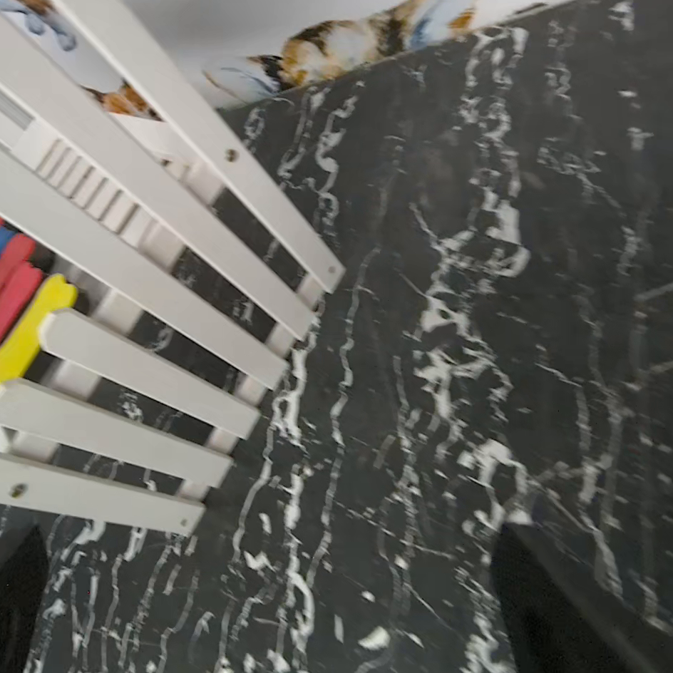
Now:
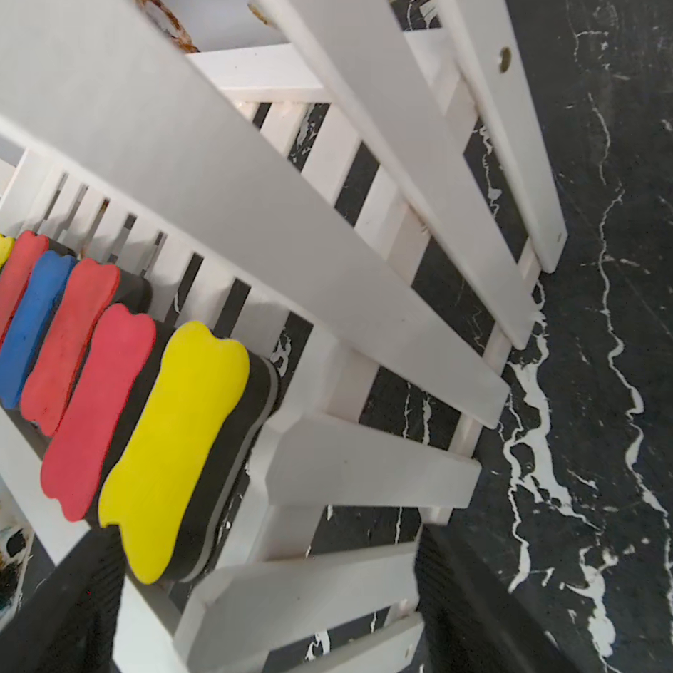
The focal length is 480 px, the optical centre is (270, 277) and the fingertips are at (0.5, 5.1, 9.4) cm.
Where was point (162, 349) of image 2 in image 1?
[38, 287]
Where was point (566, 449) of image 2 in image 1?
[305, 405]
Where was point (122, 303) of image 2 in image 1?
[30, 262]
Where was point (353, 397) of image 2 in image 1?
[121, 320]
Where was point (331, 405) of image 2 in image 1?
[103, 318]
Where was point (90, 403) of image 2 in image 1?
out of view
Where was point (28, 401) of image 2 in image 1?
out of view
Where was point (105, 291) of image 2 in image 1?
[23, 253]
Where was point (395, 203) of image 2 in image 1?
[151, 223]
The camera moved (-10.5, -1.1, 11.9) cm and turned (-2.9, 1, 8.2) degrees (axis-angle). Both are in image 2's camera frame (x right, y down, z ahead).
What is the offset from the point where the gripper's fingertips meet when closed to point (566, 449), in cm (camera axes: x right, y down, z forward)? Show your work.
In image 1: (305, 405)
Lens distortion: small
Without the rotation = (305, 405) rotated by (2.9, -1, -8.2) degrees = (312, 374)
Disparity in x = 312 − 566 = -254 px
Pixels from centre = 312 − 270 = 42 px
Depth = (focal length × move right − pixels from centre × move ahead) / disparity = (480 × (-10.5) − 42 × 11.9) / (-254) = (-5040 − 499.8) / (-254) = -5539.8 / (-254) = 21.8 cm
Right of the camera ≈ 13.5 cm
Down from the camera ≈ 7.3 cm
Offset = (right, down, depth) − fingertips = (13.5, 7.3, 21.8) − (0.5, 5.1, 9.4) = (13.0, 2.2, 12.4) cm
Between the fingers? no
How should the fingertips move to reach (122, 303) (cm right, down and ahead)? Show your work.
In image 1: (30, 262)
Lens distortion: small
Without the rotation = (30, 262) rotated by (2.9, -1, -8.2) degrees = (18, 273)
Disparity in x = 18 − 122 = -104 px
Pixels from centre = 18 − 270 = -252 px
Depth = (focal length × move right − pixels from centre × move ahead) / disparity = (480 × (-10.5) − (-252) × 11.9) / (-104) = (-5040 − (-2998.8)) / (-104) = -2041.2 / (-104) = 19.6 cm
Right of the camera = (x − centre x) × depth / focal length = (122 − 270) × 19.6 / 480 = -6.0 cm
Down from the camera = (y − centre y) × depth / focal length = (303 − 277) × 19.6 / 480 = 1.1 cm
Offset = (right, down, depth) − fingertips = (-6.0, 1.1, 19.6) − (0.5, 5.1, 9.4) = (-6.5, -4.0, 10.2) cm
Between the fingers? no
